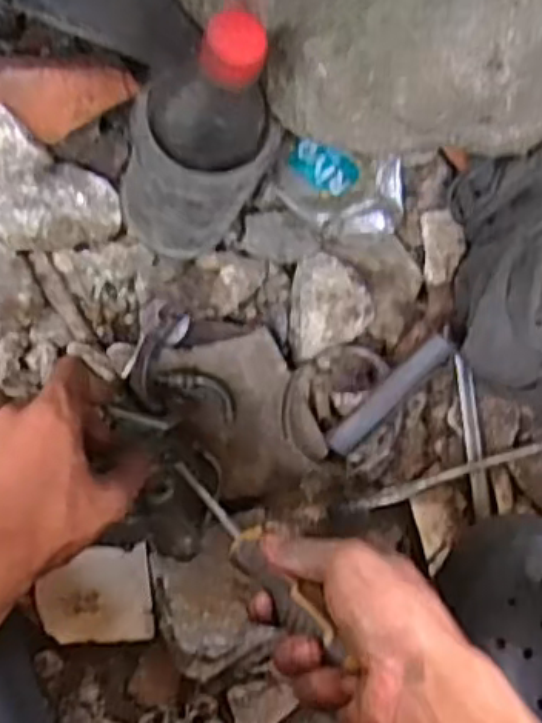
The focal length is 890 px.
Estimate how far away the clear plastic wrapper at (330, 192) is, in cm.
59.6
